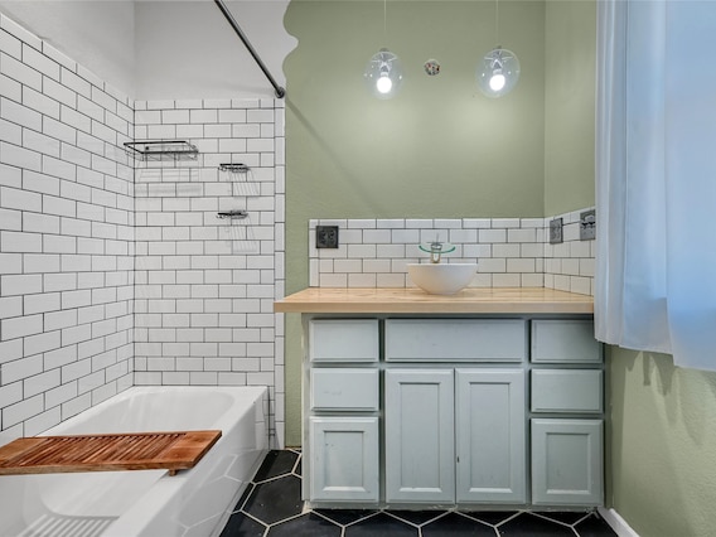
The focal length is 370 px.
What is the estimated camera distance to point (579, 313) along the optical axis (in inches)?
55.4

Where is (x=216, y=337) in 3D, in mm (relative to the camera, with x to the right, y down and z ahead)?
(-828, 402, 2208)

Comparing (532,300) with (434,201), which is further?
(434,201)

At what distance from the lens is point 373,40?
2136 mm

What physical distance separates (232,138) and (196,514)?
1.84 meters

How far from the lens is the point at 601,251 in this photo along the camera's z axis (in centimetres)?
127

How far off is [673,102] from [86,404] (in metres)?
2.57

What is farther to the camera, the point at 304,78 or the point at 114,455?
the point at 304,78

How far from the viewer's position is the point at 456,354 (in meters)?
1.49

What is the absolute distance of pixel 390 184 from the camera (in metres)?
2.13

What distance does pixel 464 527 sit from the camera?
1474 mm

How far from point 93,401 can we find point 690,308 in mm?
2450

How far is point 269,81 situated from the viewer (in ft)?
7.01

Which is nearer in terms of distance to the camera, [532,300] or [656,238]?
[656,238]

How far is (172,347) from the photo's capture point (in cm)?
222

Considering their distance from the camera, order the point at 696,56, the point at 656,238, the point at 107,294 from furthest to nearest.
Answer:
the point at 107,294 → the point at 656,238 → the point at 696,56

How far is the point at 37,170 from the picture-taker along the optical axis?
62.1 inches

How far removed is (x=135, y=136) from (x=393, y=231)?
5.26 feet

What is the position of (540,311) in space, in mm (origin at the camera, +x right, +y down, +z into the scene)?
(694, 165, 1383)

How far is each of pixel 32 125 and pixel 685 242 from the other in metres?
2.30

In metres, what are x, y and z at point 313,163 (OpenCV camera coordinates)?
(-0.26, -0.61, 2.16)

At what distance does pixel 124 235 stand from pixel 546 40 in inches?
103

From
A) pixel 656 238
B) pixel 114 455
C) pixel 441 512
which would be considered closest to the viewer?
pixel 656 238
